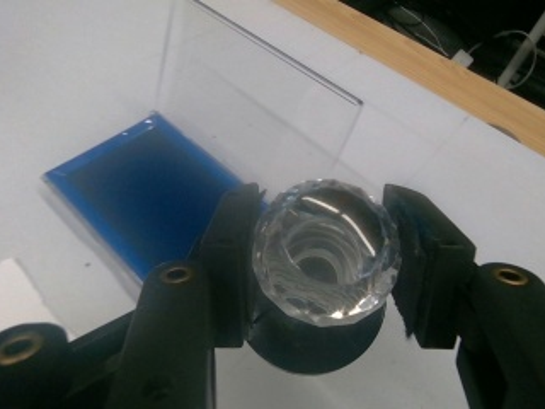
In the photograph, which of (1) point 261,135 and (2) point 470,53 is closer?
(1) point 261,135

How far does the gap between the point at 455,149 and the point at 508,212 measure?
0.212 ft

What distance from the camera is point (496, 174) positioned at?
11.01 inches

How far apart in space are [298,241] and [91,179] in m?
0.190

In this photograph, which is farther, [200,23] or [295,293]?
[200,23]

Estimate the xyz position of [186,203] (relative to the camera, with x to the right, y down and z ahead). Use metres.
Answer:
(-0.052, -0.001, 0.229)

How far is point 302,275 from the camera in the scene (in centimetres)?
8.3

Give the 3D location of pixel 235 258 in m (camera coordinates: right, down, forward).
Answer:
(-0.007, 0.011, 0.076)

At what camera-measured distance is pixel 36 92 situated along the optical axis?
29.7 centimetres

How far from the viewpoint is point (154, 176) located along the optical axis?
0.785ft

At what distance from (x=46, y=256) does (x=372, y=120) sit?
0.826 ft

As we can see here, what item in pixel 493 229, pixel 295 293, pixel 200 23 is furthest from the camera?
pixel 200 23

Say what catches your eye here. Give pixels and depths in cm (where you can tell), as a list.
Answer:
- clear lid [254,103]
- stamp [326,251]: 8.6 cm

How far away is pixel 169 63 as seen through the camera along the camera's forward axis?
330 millimetres

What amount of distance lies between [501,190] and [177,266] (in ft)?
0.905

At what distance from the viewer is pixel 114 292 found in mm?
209

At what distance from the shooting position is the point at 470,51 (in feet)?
5.062

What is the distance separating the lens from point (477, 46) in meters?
1.522
